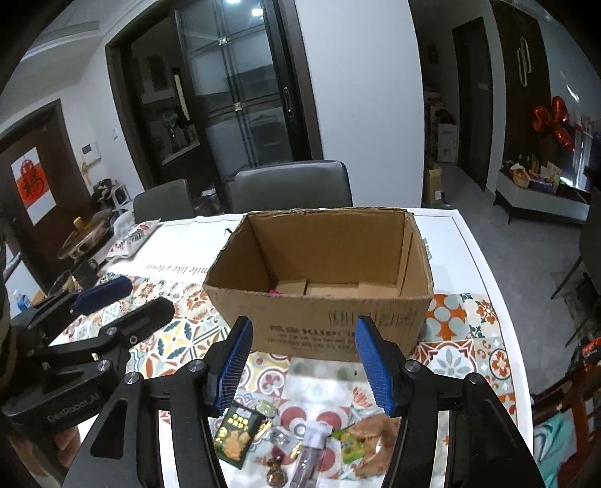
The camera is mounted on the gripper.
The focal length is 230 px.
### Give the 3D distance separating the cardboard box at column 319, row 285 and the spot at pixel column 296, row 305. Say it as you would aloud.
one hundred eighty-nine millimetres

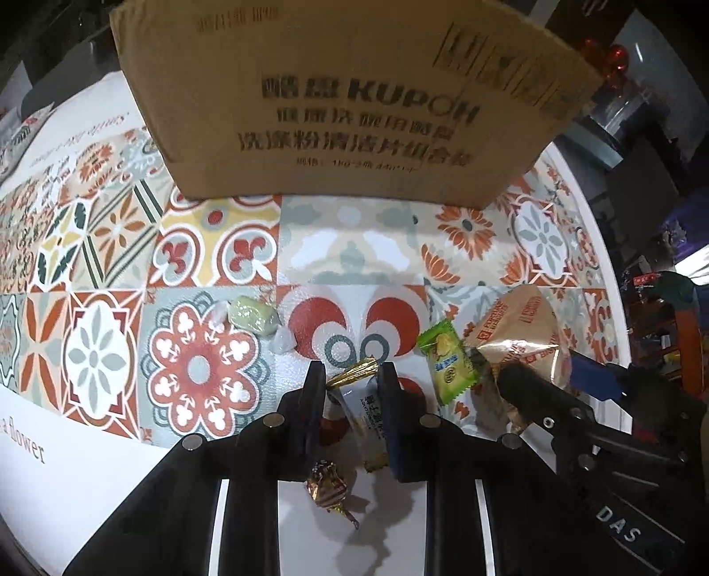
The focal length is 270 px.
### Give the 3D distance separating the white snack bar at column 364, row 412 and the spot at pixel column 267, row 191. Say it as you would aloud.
one hundred forty-six millimetres

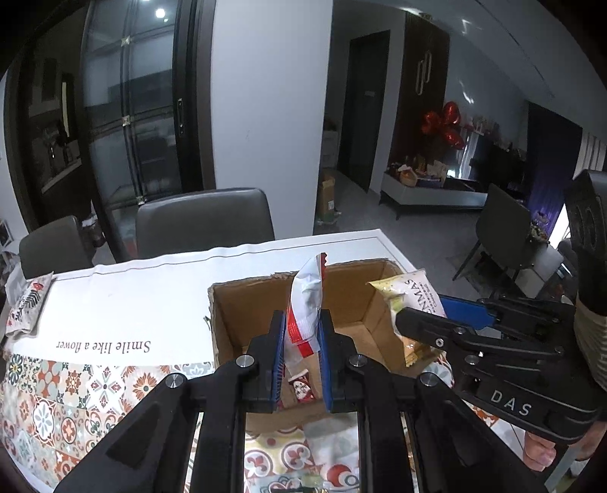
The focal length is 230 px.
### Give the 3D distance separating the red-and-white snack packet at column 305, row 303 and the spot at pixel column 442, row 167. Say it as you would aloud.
two thousand six hundred ninety-seven millimetres

